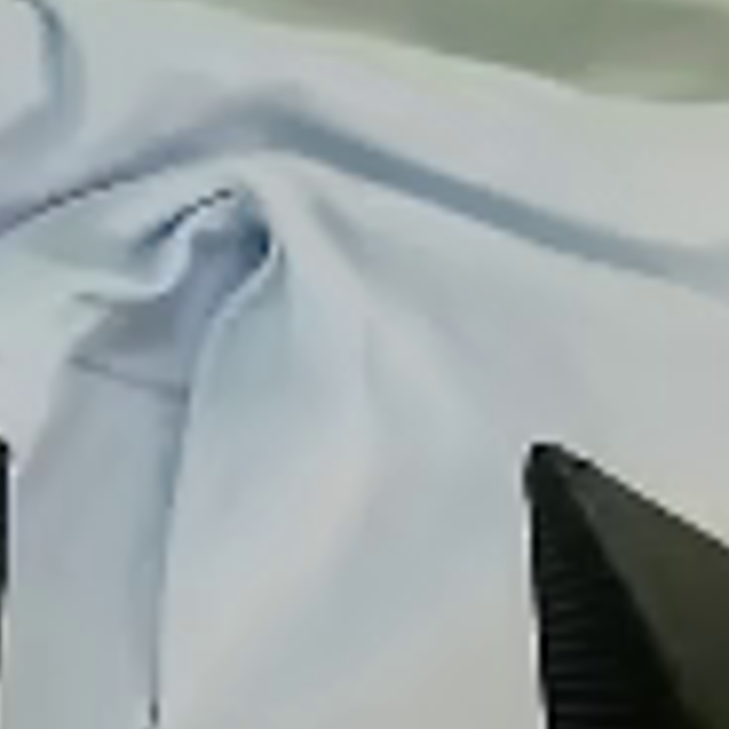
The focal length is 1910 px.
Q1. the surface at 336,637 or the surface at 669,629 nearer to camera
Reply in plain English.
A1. The closer one is the surface at 669,629.

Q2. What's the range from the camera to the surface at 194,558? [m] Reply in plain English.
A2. 0.307 m from the camera.

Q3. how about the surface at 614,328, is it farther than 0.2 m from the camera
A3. Yes.

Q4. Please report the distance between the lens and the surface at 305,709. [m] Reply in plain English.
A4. It's 0.334 m away.

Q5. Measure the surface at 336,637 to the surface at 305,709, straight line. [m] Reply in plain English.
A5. Roughly 0.014 m.

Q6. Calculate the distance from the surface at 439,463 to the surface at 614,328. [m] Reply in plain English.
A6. That's roughly 0.040 m.

